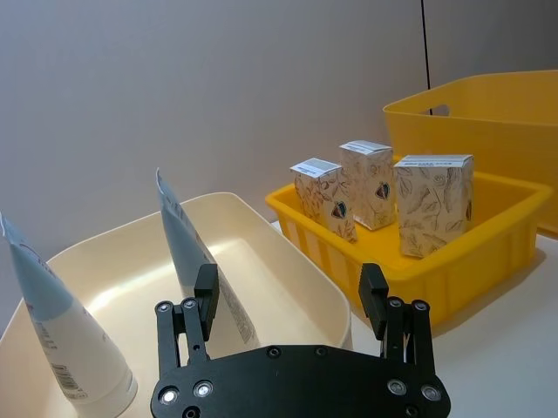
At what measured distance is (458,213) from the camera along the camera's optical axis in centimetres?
30.8

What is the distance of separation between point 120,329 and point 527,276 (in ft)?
1.35

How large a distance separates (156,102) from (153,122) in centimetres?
2.5

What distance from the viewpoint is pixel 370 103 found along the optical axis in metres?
0.54

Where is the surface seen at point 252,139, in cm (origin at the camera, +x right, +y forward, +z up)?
(-3.6, 48.6, 10.0)

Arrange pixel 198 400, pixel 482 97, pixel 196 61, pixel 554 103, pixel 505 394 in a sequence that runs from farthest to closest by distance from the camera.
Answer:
pixel 482 97
pixel 554 103
pixel 196 61
pixel 505 394
pixel 198 400

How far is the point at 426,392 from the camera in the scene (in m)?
0.11

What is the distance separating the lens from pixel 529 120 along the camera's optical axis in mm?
506

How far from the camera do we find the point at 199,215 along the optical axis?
476 mm

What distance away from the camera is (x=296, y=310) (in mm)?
333

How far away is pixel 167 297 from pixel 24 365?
0.15 meters

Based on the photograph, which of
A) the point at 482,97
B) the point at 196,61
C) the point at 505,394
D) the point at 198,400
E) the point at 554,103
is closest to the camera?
the point at 198,400

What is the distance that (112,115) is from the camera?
0.41 m

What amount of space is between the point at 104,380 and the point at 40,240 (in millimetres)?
244

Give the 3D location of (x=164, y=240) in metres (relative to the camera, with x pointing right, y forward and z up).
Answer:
(-0.156, 0.469, -0.041)

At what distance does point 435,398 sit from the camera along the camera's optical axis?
0.11 metres

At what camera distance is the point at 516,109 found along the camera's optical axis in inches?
20.36

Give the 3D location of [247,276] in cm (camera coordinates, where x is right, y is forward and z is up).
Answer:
(-3.7, 41.0, -7.9)

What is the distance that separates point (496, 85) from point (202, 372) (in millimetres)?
609

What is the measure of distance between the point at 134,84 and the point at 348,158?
27.3 cm

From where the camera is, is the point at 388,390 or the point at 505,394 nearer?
the point at 388,390

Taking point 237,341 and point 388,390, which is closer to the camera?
point 388,390

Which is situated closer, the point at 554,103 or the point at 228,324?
the point at 228,324
